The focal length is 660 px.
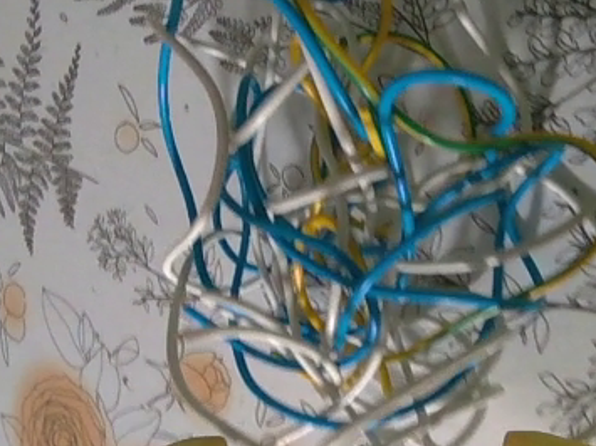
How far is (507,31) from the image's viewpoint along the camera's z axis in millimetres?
119

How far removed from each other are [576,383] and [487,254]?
0.094 feet

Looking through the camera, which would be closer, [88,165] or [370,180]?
[370,180]

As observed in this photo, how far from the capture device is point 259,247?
148mm

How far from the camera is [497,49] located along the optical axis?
4.74 inches

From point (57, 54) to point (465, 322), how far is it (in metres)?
0.135

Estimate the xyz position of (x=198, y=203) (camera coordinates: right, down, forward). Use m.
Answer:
(-0.024, -0.005, 0.162)

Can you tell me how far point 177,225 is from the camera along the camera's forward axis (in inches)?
6.54

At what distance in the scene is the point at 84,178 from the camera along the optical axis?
183 millimetres

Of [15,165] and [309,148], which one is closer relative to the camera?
[309,148]

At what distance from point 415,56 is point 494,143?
30 mm

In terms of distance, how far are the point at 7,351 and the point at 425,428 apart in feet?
0.456

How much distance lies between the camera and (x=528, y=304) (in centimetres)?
11.4

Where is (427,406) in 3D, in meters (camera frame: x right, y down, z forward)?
(0.026, 0.036, 0.127)

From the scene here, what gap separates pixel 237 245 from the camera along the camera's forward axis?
0.153 m

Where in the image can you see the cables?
(380, 252)

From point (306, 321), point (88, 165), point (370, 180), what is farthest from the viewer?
point (88, 165)

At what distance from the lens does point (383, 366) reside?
124 mm
